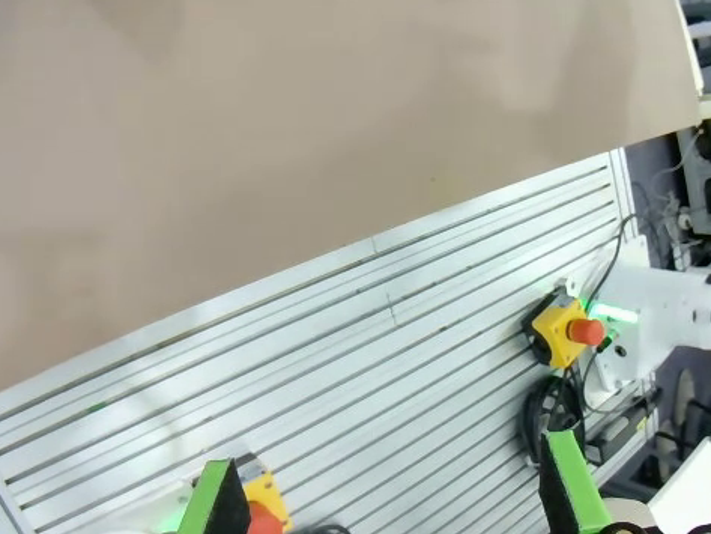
Question: Of the spot at pixel <538, 36> and the yellow emergency-stop button @ <571, 331>, which lies nearer to the camera? Answer in JSON.
Answer: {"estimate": "spot at pixel <538, 36>"}

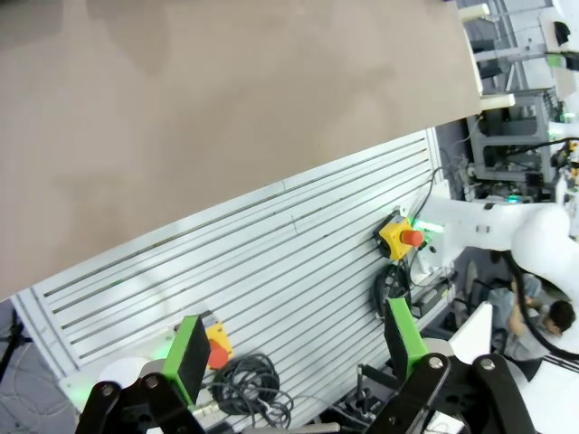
Question: Of the yellow emergency button @ <403, 237> and the spot at pixel <419, 323>, which lies nearer to the camera? Answer in JSON.
Answer: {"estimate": "yellow emergency button @ <403, 237>"}

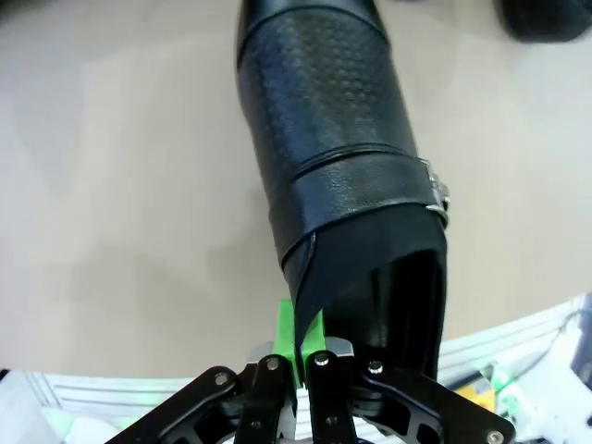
Question: Of the spot at pixel <140, 376> and the shoe @ <342, 185>, which lies nearer to the camera? Answer in JSON.
Answer: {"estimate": "shoe @ <342, 185>"}

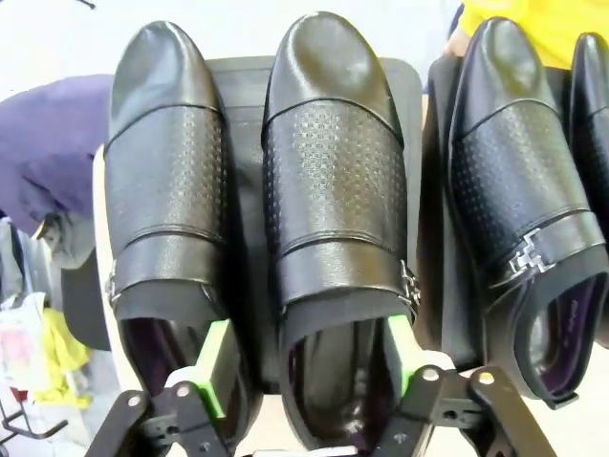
Question: Of the spot at pixel <453, 108> and the spot at pixel <554, 413>, which lies nearer to the camera? Answer in JSON.
Answer: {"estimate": "spot at pixel <453, 108>"}

